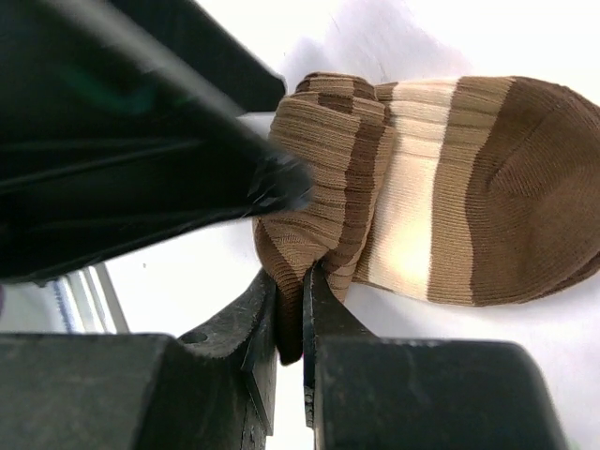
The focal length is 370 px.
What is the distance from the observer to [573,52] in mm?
111

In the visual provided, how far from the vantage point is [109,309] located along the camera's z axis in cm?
27.9

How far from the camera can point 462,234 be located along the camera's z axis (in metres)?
0.123

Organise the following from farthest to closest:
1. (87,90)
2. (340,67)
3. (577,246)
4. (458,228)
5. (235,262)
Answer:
(235,262)
(340,67)
(458,228)
(577,246)
(87,90)

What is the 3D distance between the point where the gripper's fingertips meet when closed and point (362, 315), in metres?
0.036

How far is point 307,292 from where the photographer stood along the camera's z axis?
0.108 m

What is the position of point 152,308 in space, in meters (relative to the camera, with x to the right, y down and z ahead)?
(-0.105, 0.058, 0.247)

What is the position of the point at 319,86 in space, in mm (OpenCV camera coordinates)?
(4, -49, 131)

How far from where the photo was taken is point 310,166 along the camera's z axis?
12.4cm

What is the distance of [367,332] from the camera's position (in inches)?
3.17

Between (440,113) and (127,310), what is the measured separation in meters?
0.248

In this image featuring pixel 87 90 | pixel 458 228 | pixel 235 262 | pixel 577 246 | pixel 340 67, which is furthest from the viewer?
pixel 235 262

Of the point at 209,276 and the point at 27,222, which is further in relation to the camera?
the point at 209,276

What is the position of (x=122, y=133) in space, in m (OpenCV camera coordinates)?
(-0.039, -0.019, 0.077)

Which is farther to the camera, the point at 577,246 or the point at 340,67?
the point at 340,67

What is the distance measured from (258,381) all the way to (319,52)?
0.475 feet

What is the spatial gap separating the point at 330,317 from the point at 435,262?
0.056 m

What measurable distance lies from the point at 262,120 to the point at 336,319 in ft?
0.313

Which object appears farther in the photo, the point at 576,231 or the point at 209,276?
the point at 209,276

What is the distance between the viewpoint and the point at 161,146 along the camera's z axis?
0.265 feet

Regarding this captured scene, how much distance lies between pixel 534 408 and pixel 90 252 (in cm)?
8.9

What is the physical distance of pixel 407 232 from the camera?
0.134 meters

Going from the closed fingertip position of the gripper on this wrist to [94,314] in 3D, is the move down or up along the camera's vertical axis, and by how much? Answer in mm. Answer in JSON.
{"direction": "down", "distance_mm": 55}

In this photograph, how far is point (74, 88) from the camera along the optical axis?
0.069 metres

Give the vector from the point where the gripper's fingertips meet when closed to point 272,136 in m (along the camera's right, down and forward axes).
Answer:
(-0.007, -0.049, -0.017)

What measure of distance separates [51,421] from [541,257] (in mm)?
117

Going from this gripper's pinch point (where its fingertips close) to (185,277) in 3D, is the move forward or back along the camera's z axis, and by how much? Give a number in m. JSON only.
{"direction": "forward", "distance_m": 0.075}
